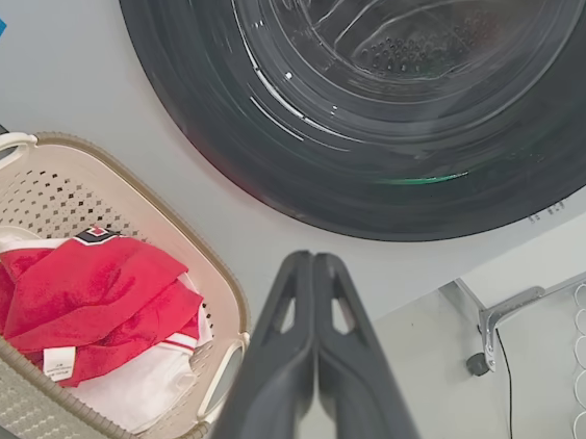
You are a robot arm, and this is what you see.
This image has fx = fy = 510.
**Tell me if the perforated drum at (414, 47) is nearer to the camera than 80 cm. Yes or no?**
Yes

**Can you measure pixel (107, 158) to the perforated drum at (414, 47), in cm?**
Around 30.5 cm.

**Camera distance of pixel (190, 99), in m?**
It's about 0.443 m away.

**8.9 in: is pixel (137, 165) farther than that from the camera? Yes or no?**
Yes

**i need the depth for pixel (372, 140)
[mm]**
The depth is 469 mm.

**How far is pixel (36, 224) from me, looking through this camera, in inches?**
Depth: 20.0 in.

